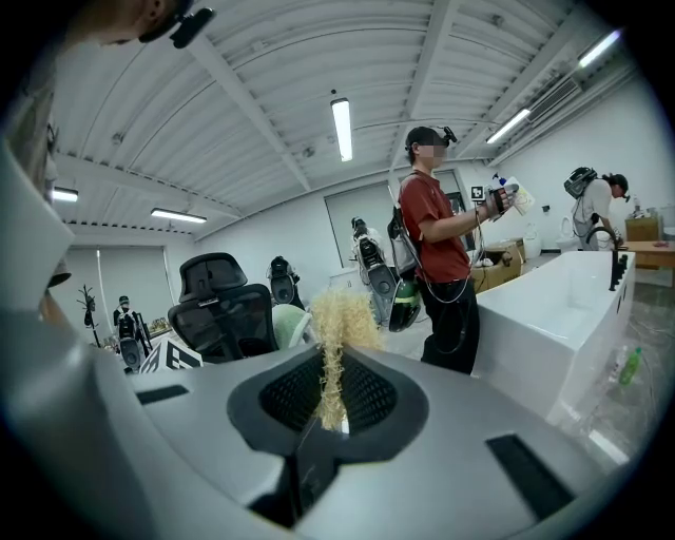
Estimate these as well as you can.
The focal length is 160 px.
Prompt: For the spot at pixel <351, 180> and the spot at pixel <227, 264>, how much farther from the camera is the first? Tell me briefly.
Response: Approximately 277 centimeters.

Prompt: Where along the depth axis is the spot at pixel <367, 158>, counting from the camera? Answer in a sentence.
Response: The spot at pixel <367, 158> sits about 292 centimeters away.

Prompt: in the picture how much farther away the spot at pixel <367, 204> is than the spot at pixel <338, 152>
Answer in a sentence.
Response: The spot at pixel <367, 204> is farther by 101 centimeters.

